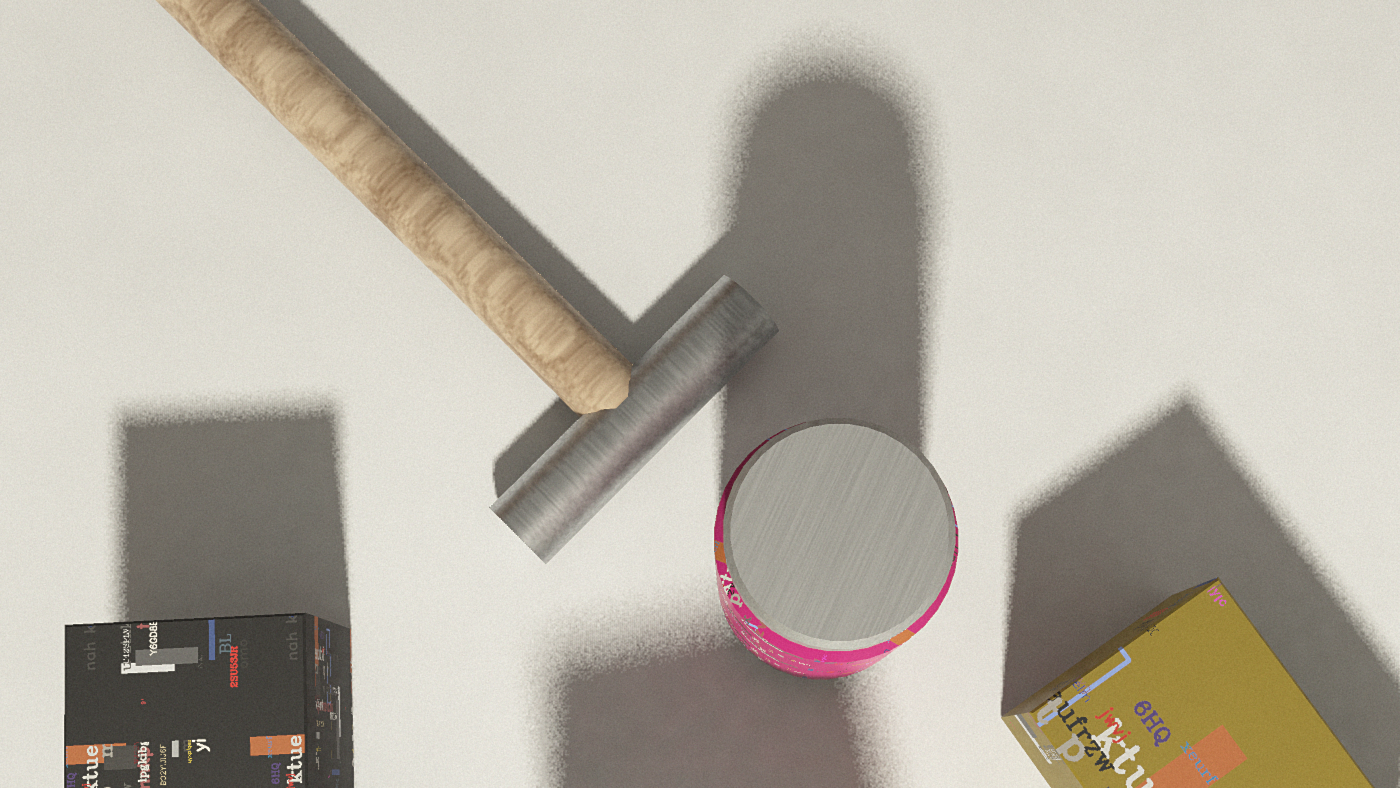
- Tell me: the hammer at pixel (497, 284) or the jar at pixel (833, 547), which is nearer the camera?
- the jar
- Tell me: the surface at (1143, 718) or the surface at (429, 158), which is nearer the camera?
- the surface at (1143, 718)
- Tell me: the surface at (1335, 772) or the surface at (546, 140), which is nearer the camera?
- the surface at (1335, 772)
